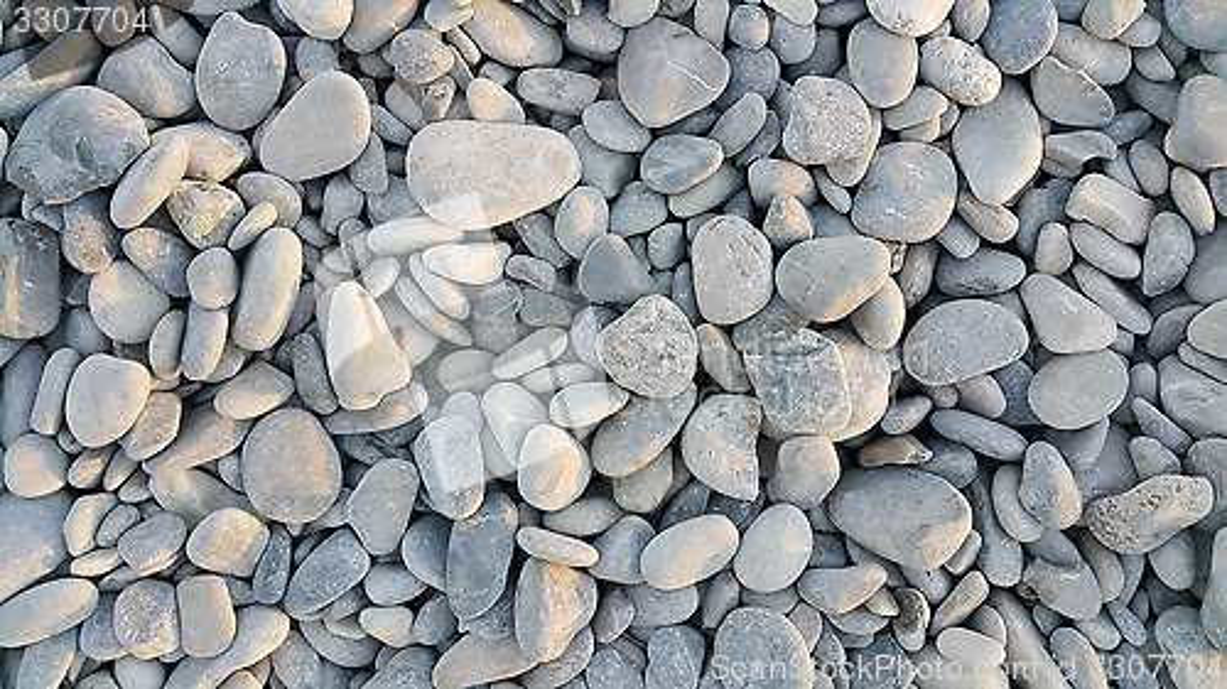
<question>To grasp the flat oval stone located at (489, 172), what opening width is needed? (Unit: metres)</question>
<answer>0.043 m</answer>
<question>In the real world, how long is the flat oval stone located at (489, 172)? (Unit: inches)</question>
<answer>2.8 in</answer>
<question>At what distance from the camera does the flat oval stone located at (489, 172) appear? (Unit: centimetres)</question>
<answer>60.2 cm</answer>
